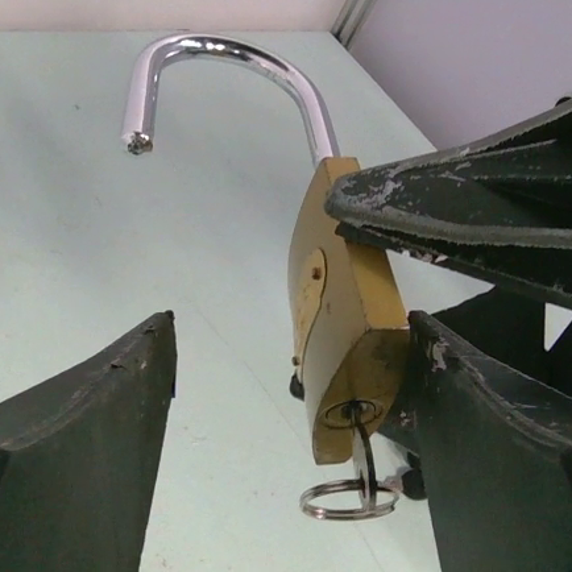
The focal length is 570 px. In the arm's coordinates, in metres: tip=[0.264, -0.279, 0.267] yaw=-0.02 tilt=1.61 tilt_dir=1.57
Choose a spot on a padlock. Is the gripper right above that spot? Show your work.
Padlock: at (345, 302)
Going straight down, the gripper lands at: (288, 329)
Gap right in the picture ≈ 0.001 m
Gap up in the picture ≈ -0.013 m, ignoring height (the point only appears above the landing spot because of the viewpoint)
Picture right, in the arm's axes = (cos(yaw), sin(yaw)) = (cos(-0.02), sin(-0.02)) = (1.000, -0.020)
Picture up, in the arm's axes = (-sin(yaw), cos(yaw)) = (0.020, 1.000)
Move = gap right · picture right + gap up · picture up = 0.001 · (1.000, -0.020) + (-0.013) · (0.020, 1.000) = (0.001, -0.013) m
Goal = tip + move = (0.264, -0.279) + (0.001, -0.013) = (0.265, -0.292) m
Distance to move = √(0.001² + (-0.013)²) = 0.013 m
Lined up (within 0.02 m)? 0.013 < 0.02, so yes
